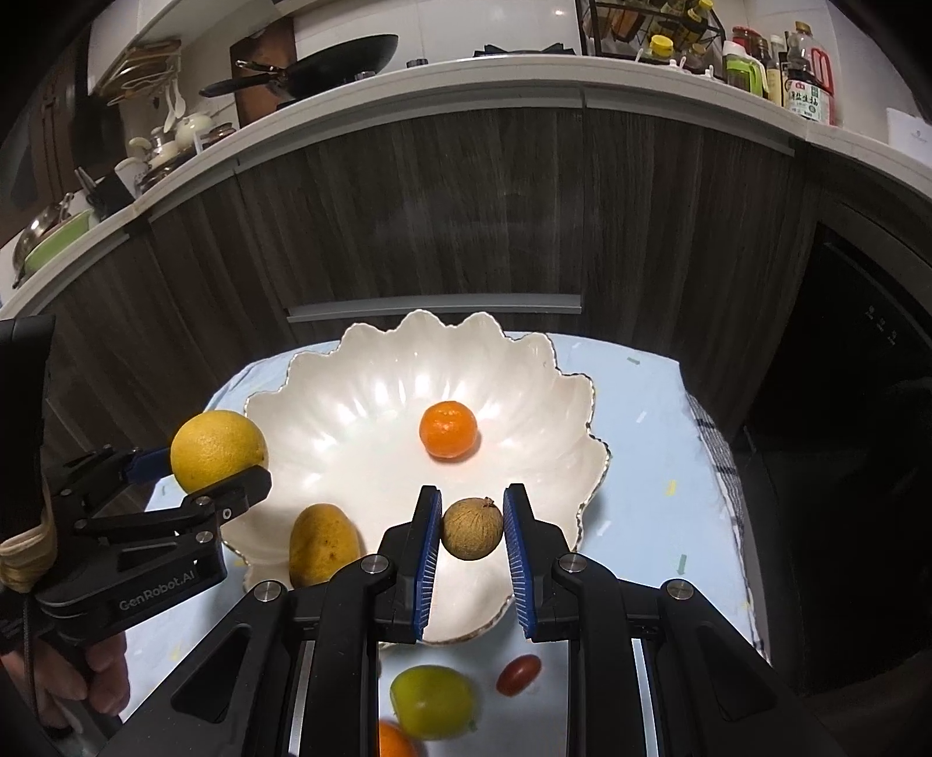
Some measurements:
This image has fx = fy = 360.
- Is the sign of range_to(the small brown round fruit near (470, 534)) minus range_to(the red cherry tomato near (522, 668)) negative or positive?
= negative
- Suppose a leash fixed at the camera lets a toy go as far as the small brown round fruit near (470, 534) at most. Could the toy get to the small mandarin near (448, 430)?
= no
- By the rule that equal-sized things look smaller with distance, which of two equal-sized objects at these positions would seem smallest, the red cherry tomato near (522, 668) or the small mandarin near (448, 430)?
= the small mandarin
